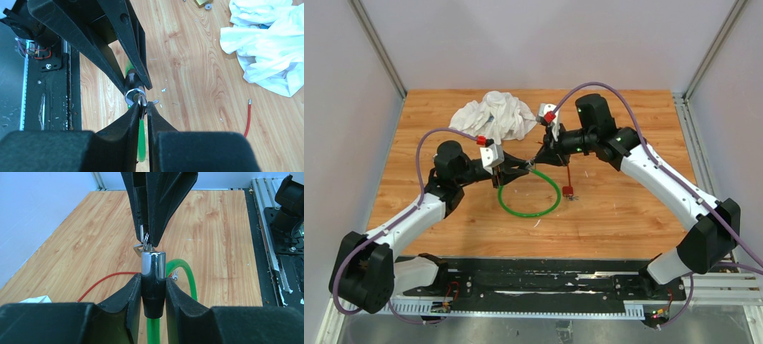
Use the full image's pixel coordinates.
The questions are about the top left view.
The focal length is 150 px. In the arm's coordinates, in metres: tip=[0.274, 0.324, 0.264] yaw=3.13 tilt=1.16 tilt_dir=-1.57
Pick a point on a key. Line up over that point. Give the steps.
Key: at (143, 106)
Where the gripper would land: (151, 121)
Gap right in the image ≈ 0.000 m
Gap up in the image ≈ -0.003 m
Image right, in the arm's axes = (cos(yaw), sin(yaw)) = (cos(3.13), sin(3.13)) = (-1.000, 0.012)
Image up, in the arm's axes = (-sin(yaw), cos(yaw)) = (-0.012, -1.000)
Move = gap right × image right + gap up × image up = 0.000 × (-1.000, 0.012) + (-0.003) × (-0.012, -1.000) = (0.000, 0.003) m
Goal = tip + move = (0.274, 0.324) + (0.000, 0.003) = (0.274, 0.327) m
Distance to move = √(0.000² + 0.003²) = 0.003 m
Lined up to begin with (within 0.02 m)? 0.003 < 0.02, so yes
